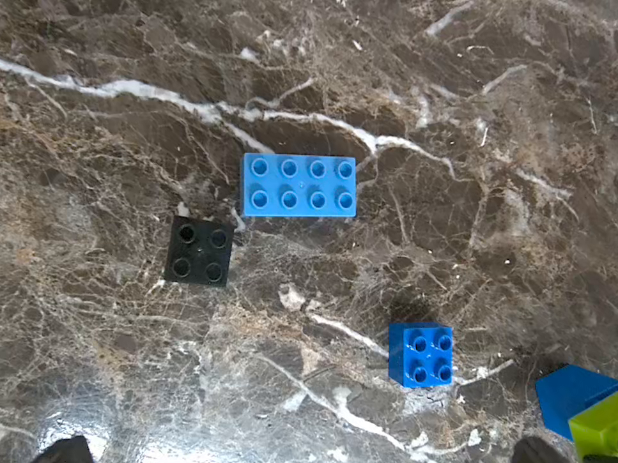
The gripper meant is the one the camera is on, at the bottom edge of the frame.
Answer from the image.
How far would the fingers have to move in a straight line to touch the near-black square plastic brick near 197,262 in centimeters? 13.8
How far would the fingers have to move in a straight line to touch the blue square brick near 572,387 in centimeters? 25.7
